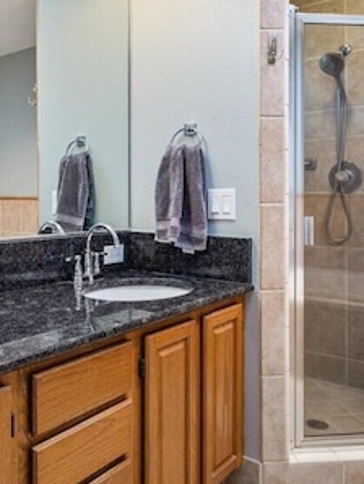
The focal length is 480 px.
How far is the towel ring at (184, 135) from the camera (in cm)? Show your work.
Edge pixels: (168, 142), (204, 140)
True span: about 14.9 cm
Span in the image = sqrt((204 - 168)^2 + (142 - 140)^2) = 36 px
Distance = focal length * true span / span in the image = 480 * 14.9 / 36 = 198.7 cm
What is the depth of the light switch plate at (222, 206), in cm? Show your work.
Edge pixels: (222, 187), (222, 221)
True span: about 13.1 cm
Span in the image = 221 - 187 = 34 px
Distance = focal length * true span / span in the image = 480 * 13.1 / 34 = 184.9 cm
